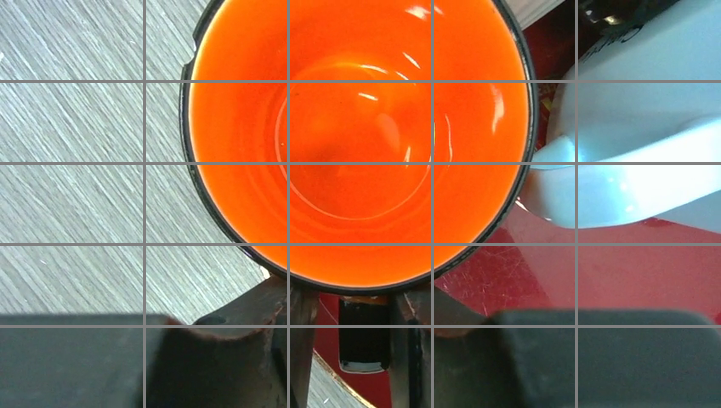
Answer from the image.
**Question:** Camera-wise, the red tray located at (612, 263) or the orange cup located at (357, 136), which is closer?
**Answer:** orange cup

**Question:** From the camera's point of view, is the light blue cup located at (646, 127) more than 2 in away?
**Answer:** Yes

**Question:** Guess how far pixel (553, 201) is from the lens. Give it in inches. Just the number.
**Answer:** 3.9

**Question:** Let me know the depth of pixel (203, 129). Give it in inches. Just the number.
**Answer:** 3.5

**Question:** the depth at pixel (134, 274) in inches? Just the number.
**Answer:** 7.1

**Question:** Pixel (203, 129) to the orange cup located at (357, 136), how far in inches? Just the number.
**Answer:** 2.0

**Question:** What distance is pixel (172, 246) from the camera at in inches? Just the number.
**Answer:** 7.1

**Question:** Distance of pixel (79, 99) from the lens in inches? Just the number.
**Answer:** 6.7

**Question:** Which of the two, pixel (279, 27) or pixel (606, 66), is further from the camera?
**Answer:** pixel (606, 66)

